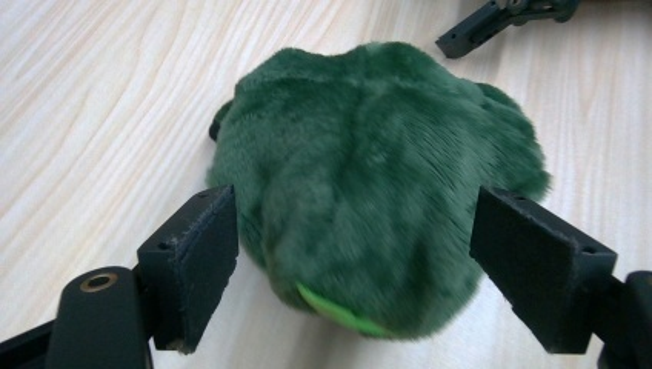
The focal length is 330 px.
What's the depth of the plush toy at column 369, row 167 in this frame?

about 13.2 cm

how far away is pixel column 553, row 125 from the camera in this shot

about 21.3 cm

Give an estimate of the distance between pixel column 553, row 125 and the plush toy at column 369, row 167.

about 15.5 cm

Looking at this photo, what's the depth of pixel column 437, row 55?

about 23.4 cm

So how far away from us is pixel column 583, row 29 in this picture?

about 24.6 cm

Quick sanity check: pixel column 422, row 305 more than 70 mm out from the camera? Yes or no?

yes

